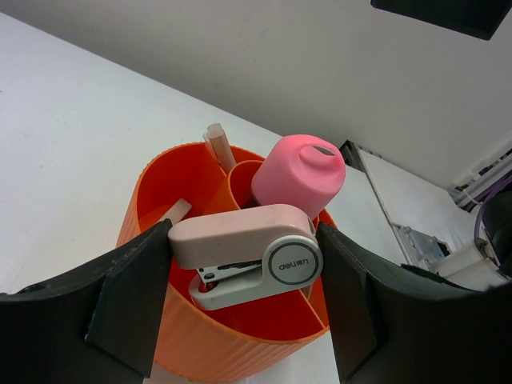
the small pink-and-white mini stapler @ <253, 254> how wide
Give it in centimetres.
My estimate is 3.9 cm.
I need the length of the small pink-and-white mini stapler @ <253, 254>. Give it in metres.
Looks like 0.057 m.
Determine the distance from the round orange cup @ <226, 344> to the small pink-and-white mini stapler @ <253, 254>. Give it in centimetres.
~5.0 cm
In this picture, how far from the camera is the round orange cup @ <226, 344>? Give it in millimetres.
Depth: 146 mm.
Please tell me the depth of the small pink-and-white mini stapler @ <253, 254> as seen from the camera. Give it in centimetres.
It's about 12.9 cm away.
